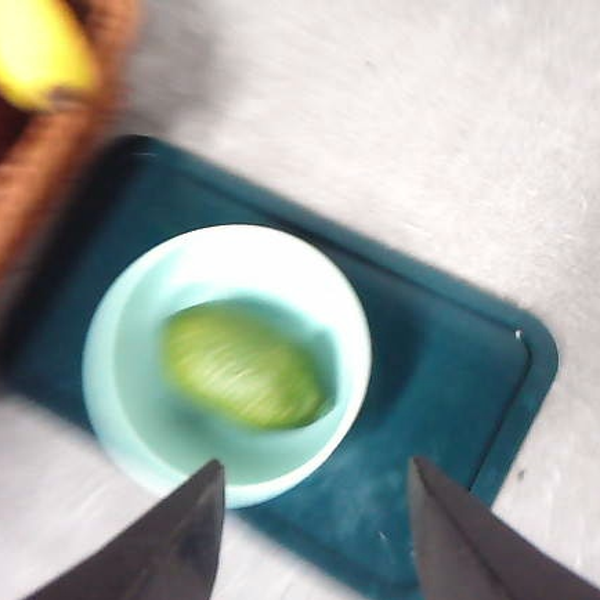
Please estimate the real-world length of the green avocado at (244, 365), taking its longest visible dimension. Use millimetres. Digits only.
80
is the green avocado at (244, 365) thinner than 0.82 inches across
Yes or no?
No.
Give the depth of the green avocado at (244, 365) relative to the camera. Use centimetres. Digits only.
27.2
